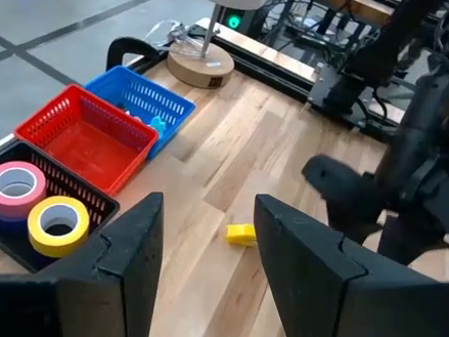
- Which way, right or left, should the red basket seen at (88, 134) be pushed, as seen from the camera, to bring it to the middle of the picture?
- right
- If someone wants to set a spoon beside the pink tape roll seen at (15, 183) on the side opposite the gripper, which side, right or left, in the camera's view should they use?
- left
